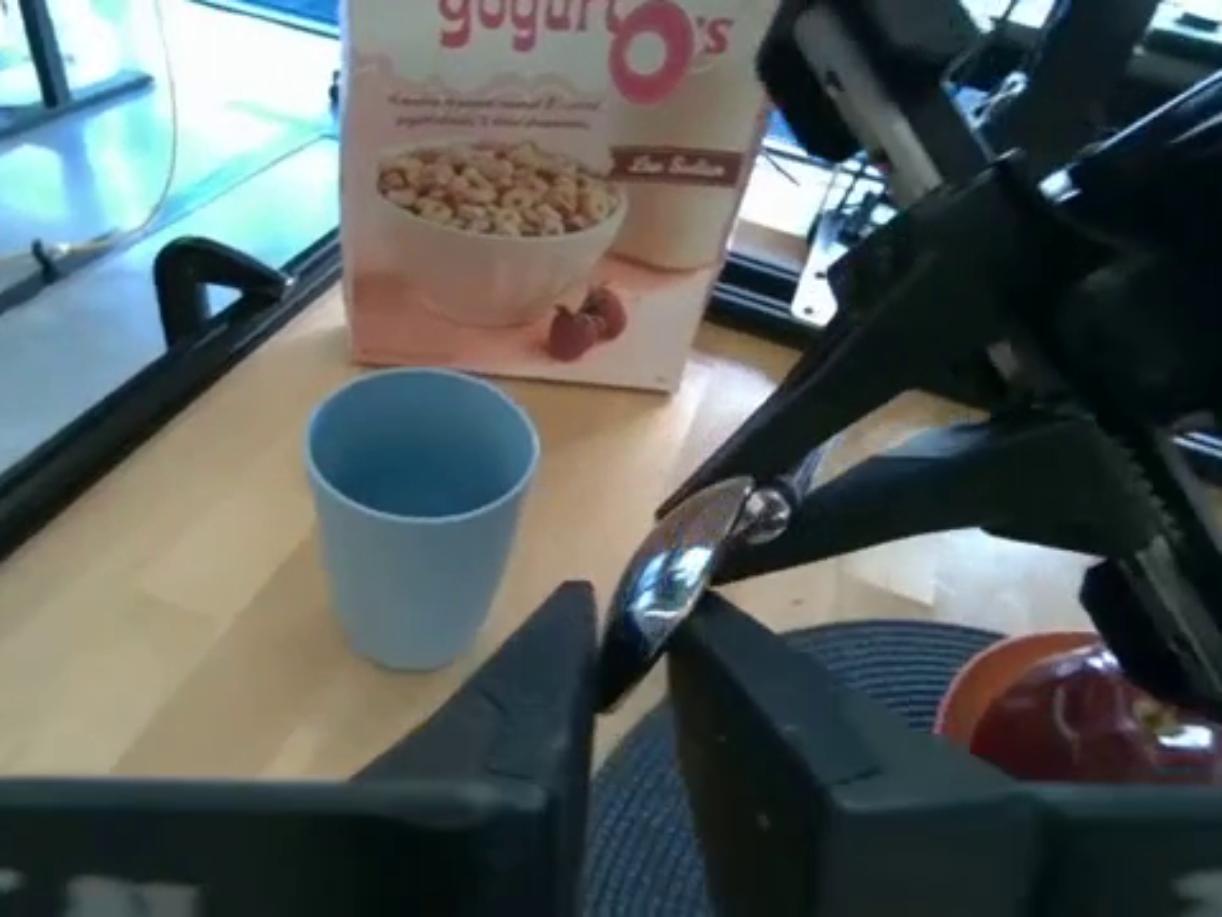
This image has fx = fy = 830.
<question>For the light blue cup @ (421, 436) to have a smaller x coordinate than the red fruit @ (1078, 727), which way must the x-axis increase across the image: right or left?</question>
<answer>right</answer>
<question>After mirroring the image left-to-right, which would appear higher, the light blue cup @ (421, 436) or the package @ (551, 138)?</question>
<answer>the package</answer>
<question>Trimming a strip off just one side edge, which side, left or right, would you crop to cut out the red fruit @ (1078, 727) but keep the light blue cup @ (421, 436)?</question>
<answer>right</answer>
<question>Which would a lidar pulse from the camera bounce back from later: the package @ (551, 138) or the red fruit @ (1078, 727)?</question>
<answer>the package</answer>
